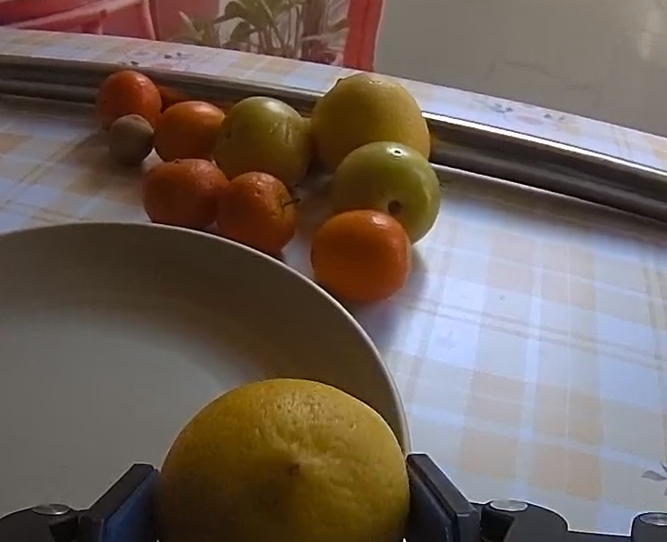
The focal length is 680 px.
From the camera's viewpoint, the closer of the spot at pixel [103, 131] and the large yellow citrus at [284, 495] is the large yellow citrus at [284, 495].
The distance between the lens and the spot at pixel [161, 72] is 39.2 centimetres.
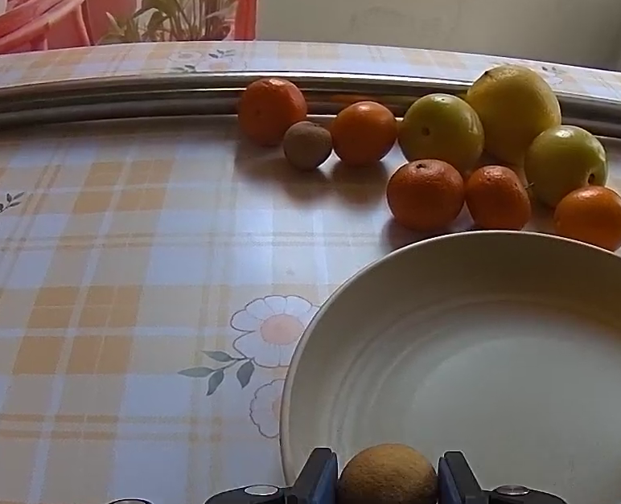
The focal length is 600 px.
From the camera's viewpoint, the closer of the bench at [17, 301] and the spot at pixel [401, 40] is the bench at [17, 301].
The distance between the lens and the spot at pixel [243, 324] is 23.6 centimetres.
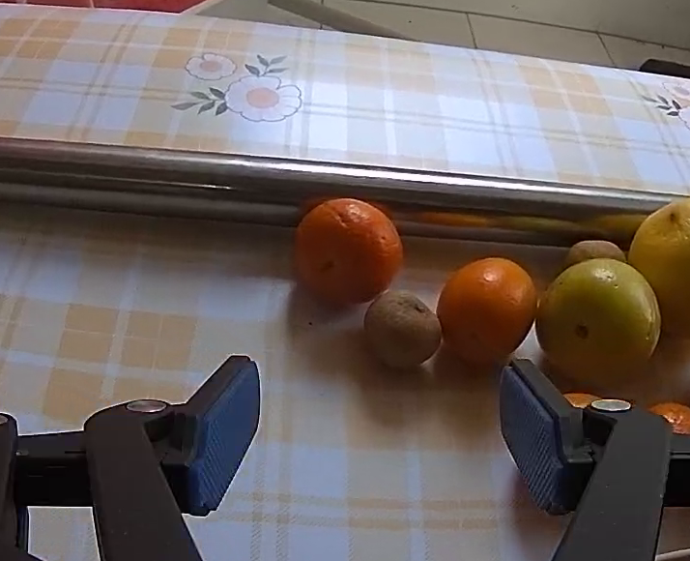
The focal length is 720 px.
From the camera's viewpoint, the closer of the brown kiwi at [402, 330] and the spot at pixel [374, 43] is the brown kiwi at [402, 330].
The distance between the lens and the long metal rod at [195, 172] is 27.5 centimetres.
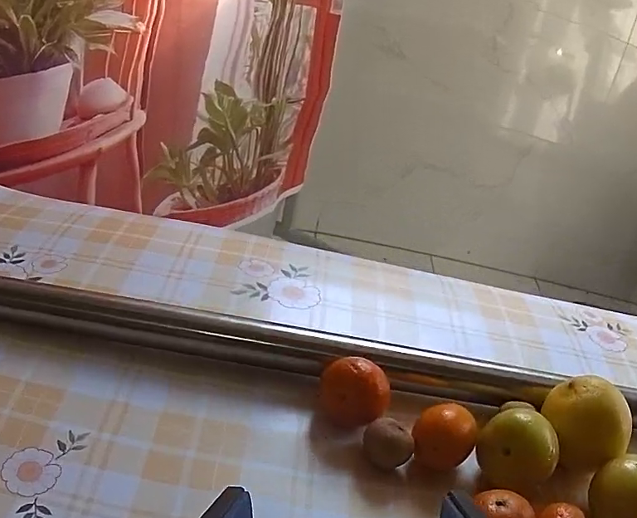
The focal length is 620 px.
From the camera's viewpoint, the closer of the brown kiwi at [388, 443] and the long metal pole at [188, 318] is the brown kiwi.
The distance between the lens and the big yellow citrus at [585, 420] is 31.2 centimetres.
